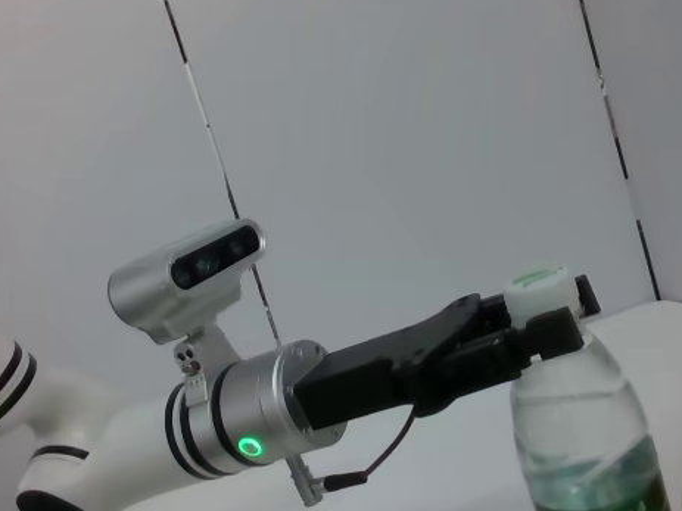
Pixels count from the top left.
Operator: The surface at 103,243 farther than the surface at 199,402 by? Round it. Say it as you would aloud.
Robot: thirty-five centimetres
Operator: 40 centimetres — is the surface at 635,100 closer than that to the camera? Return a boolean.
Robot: false
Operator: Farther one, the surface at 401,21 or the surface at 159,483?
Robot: the surface at 401,21
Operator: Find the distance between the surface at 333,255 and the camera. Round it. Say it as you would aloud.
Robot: eighty-eight centimetres
